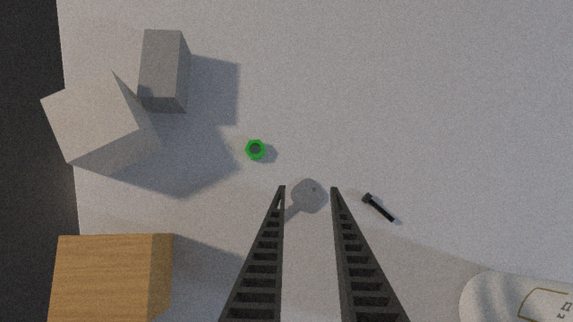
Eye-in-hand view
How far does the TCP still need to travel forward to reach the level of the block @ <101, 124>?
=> 76 mm
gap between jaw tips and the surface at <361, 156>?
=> 144 mm
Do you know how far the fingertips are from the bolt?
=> 135 mm
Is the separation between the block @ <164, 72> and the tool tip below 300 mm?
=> yes
